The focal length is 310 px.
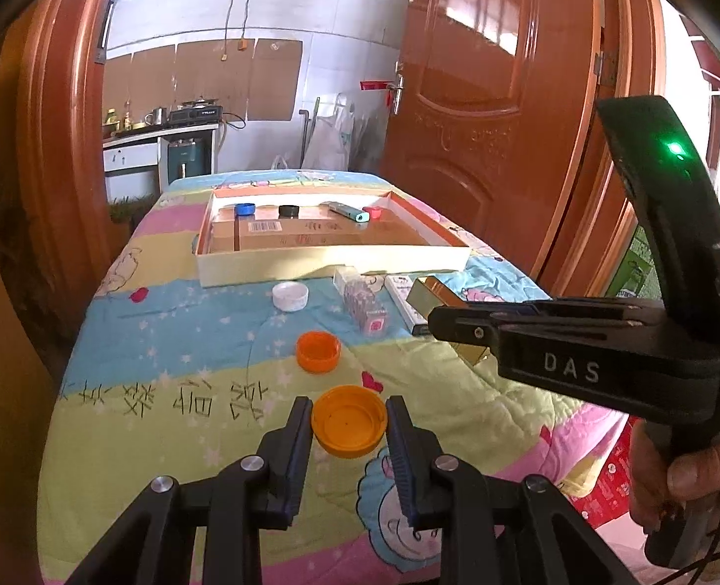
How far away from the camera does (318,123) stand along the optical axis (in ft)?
5.335

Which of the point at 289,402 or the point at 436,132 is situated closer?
the point at 289,402

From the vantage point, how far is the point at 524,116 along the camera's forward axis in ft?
1.934

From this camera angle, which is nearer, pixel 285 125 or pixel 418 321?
pixel 418 321

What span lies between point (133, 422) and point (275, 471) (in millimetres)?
130

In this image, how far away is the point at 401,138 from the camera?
42.90 inches

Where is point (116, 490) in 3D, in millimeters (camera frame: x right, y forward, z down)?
(-129, 94, 99)

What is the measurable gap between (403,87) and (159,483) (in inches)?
51.83

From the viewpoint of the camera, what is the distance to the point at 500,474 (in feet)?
0.476

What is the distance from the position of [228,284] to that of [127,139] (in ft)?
5.505

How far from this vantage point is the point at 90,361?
0.156 metres

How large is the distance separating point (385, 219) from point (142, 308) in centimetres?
36.0

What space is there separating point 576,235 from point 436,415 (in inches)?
24.68

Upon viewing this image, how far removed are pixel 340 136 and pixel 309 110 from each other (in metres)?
0.768

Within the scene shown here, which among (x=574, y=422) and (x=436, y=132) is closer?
(x=574, y=422)

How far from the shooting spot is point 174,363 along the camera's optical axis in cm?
17.7

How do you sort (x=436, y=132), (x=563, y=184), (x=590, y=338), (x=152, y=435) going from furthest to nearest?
(x=436, y=132) → (x=563, y=184) → (x=152, y=435) → (x=590, y=338)

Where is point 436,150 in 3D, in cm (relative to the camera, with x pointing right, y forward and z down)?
(25.6, 92.2, -48.0)

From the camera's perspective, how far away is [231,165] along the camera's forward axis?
1899 mm

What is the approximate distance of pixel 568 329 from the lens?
8.4cm

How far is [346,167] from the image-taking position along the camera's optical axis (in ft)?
5.291

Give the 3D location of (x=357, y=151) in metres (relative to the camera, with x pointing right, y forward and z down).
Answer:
(-0.012, 1.743, -0.877)

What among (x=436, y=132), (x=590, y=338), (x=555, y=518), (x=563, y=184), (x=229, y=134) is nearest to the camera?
(x=555, y=518)
